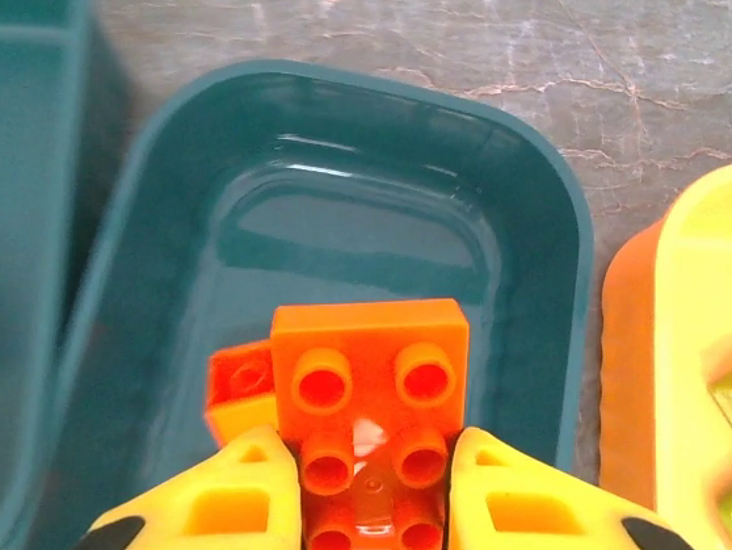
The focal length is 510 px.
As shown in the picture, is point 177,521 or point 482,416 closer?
point 177,521

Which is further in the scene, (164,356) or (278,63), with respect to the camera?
(164,356)

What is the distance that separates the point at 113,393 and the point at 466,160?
16.1 centimetres

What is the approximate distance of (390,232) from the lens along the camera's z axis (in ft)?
0.785

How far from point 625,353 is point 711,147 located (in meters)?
0.138

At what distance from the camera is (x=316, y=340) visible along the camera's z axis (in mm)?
81

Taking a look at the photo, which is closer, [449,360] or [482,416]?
[449,360]

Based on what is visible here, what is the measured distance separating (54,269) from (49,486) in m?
0.065

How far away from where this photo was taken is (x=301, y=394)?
0.079 m

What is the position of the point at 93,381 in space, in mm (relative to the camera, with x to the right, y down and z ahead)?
(-89, 35, 169)

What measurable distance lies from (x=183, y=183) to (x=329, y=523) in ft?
0.504

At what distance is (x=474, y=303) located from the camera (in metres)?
0.235

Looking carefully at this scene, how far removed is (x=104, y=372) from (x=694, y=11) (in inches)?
13.36

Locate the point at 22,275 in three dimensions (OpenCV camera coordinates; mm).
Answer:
(-150, 0, 226)

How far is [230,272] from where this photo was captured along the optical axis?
231 mm

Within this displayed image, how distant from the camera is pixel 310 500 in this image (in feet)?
0.221

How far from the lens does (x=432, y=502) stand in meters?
0.087

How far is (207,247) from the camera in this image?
22.8 cm

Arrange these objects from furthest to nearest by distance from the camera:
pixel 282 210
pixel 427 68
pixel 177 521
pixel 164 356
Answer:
pixel 427 68 > pixel 282 210 > pixel 164 356 > pixel 177 521

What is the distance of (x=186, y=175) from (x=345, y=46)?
4.50 inches

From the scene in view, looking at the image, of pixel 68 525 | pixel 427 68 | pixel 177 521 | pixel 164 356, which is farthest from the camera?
pixel 427 68

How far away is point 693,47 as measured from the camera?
0.270m

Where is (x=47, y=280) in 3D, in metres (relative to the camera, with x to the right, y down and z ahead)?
(-0.098, 0.002, 0.160)
